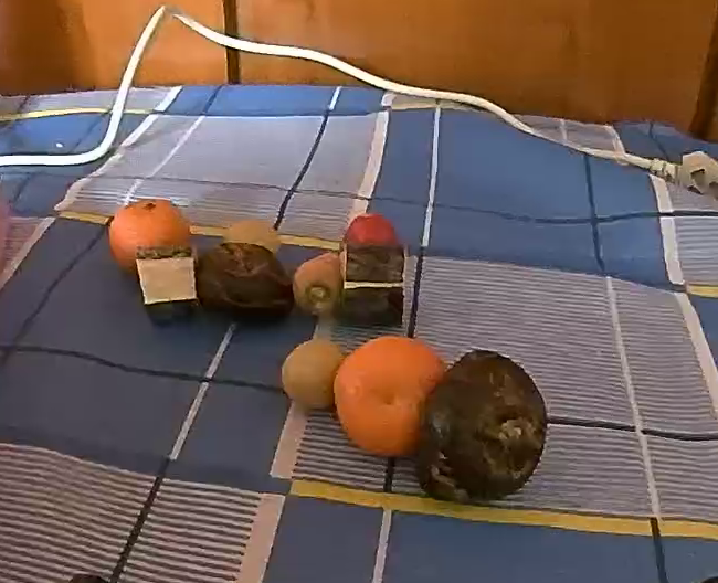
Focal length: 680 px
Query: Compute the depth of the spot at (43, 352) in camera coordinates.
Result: From the viewpoint of this photo, the spot at (43, 352) is 27.4 centimetres away.
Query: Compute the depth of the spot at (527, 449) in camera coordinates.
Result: From the viewpoint of this photo, the spot at (527, 449) is 20.5 centimetres away.
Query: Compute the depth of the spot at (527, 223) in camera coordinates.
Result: From the viewpoint of this photo, the spot at (527, 223) is 37.0 centimetres away.
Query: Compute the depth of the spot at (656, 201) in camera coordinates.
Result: From the viewpoint of this photo, the spot at (656, 201) is 35.5 centimetres away.
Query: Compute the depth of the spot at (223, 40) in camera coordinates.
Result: From the viewpoint of this photo, the spot at (223, 40) is 47.0 centimetres away.
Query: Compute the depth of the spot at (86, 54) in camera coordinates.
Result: From the viewpoint of this photo, the spot at (86, 54) is 55.2 centimetres away.
